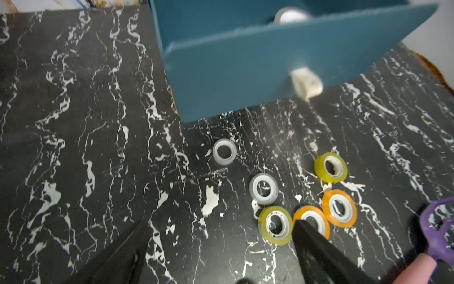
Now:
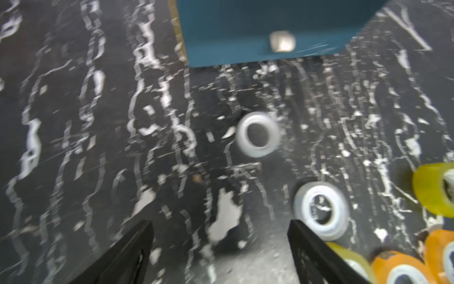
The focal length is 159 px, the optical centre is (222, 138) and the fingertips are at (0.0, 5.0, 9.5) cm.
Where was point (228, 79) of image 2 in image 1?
[205, 121]
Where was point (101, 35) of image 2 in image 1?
[123, 103]
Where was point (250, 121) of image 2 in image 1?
[219, 144]
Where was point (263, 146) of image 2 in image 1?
[228, 158]
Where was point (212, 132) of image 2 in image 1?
[197, 154]
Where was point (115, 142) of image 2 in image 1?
[141, 167]
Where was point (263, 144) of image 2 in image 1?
[228, 156]
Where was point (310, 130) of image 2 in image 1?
[255, 145]
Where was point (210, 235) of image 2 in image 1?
[203, 212]
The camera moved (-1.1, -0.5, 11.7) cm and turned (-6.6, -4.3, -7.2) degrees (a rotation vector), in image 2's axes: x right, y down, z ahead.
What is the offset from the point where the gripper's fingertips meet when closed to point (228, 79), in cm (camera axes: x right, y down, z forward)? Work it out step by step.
Same point in image 1: (205, 121)
Lens distortion: small, but non-square pixels can throw off triangulation
Depth ~ 17.9 cm
Right of the camera ~ 0.7 cm
Down from the camera ~ -6.2 cm
Offset = (right, down, depth) - fingertips = (0.7, -6.2, 17.9) - (0.0, 5.0, 9.5) = (0.7, -11.2, 8.4) cm
Is that point where the fingertips would close? no
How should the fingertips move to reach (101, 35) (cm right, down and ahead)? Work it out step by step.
Same point in image 1: (123, 103)
Lens distortion: small
Without the rotation = (123, 103) rotated by (6.6, 4.3, 7.2) degrees = (142, 74)
Shift in x = 142 - 101 = 41 px
Pixels from centre = 142 - 222 = -80 px
Depth = (focal length * move right - pixels from centre * move ahead) / shift = (159 * (-1.1) - (-80) * 11.7) / 41 = (-174.9 - (-936)) / 41 = 761.1 / 41 = 18.6 cm
Right of the camera ~ -14.1 cm
Down from the camera ~ -11.4 cm
Offset = (right, down, depth) - fingertips = (-14.1, -11.4, 18.6) - (0.0, 5.0, 9.5) = (-14.1, -16.4, 9.1) cm
Is that point where the fingertips would close? no
